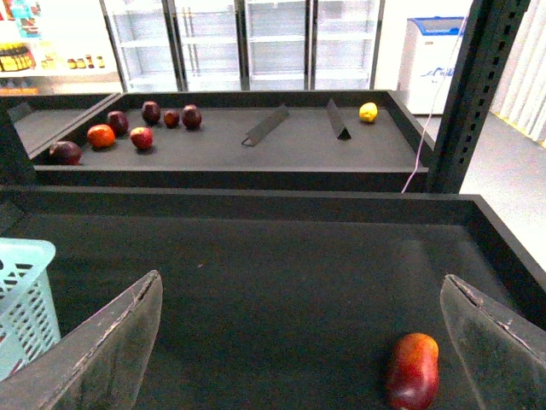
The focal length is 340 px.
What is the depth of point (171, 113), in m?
1.324
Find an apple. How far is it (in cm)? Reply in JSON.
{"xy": [141, 134], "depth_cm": 114.4}
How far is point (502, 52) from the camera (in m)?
0.605
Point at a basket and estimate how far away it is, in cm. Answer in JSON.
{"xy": [29, 326], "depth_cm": 43.1}
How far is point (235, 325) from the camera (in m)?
0.566
